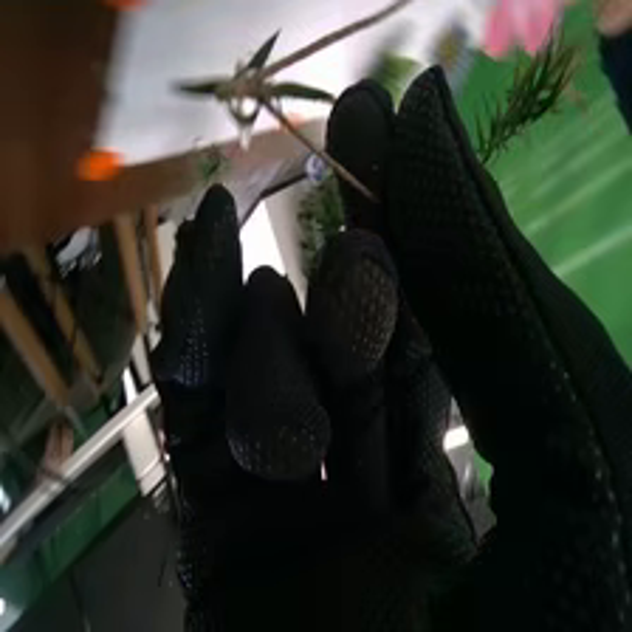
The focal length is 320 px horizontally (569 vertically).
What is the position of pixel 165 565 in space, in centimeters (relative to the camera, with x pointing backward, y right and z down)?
(-70.2, -34.2, 31.5)

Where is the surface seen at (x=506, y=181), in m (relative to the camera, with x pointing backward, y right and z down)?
(-1.239, 0.733, -0.291)

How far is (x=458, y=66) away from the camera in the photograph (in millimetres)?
283

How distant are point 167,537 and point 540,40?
801 millimetres

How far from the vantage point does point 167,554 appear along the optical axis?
70.5 centimetres

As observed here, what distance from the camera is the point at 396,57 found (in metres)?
0.244

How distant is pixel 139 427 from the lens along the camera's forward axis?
59.7cm

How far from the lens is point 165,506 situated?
702 millimetres

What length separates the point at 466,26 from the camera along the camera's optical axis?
0.978 feet

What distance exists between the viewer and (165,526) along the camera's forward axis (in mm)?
709

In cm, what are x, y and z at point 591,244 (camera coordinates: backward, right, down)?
(-115.9, 99.8, -14.4)

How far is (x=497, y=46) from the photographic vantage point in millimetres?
293

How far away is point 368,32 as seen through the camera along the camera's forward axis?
0.187m
